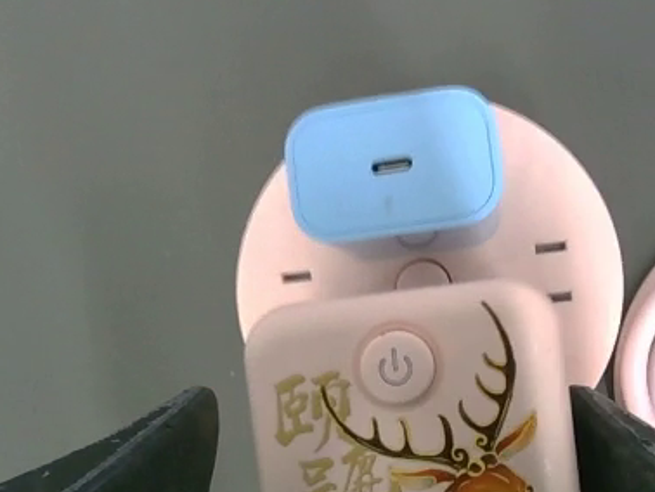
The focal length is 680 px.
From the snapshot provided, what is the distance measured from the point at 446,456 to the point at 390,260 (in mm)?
74

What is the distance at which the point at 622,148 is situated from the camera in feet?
0.644

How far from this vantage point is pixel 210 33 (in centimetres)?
23.0

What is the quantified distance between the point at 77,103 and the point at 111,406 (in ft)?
0.329

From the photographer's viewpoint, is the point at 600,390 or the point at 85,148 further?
the point at 85,148

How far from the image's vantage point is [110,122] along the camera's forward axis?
0.235 meters

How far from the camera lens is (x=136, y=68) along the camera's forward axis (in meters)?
0.235

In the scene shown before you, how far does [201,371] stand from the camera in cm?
21.9

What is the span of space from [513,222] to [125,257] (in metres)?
0.127

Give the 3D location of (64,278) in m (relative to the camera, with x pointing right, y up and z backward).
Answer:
(-0.085, -0.011, -0.233)

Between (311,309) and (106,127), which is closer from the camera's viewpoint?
(311,309)

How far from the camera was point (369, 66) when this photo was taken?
0.217m

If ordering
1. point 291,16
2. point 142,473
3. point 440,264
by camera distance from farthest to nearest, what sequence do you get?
point 291,16, point 440,264, point 142,473

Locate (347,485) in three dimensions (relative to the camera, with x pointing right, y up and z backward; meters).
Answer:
(0.004, -0.043, -0.117)

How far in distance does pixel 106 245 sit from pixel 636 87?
6.83 inches

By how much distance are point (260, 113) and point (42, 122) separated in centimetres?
7.5

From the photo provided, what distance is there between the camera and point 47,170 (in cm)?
23.9

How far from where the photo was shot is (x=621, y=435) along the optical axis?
104 millimetres

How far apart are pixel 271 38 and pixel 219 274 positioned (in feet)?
0.252

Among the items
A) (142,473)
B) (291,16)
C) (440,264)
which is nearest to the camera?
(142,473)

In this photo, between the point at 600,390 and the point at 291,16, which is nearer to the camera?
the point at 600,390

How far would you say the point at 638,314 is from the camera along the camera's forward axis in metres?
0.179

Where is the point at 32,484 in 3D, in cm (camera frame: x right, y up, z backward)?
(-3.9, -3.2, -9.3)
